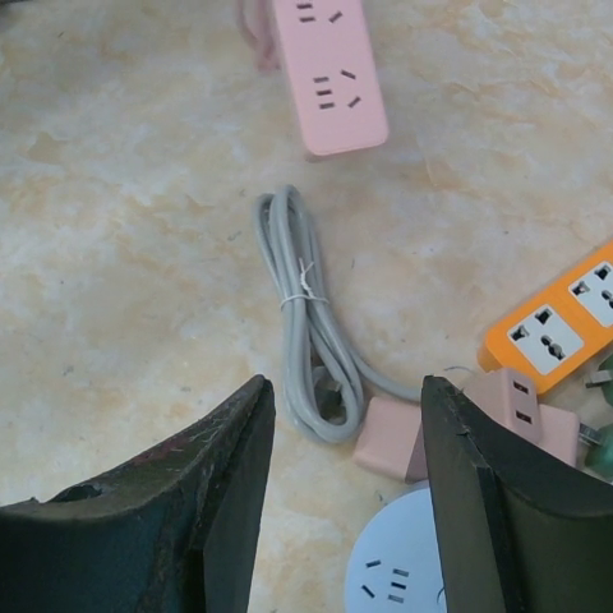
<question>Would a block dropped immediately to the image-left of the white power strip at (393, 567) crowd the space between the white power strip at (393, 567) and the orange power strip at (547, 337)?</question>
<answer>no</answer>
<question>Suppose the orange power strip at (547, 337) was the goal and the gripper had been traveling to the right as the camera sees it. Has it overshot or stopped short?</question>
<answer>stopped short</answer>
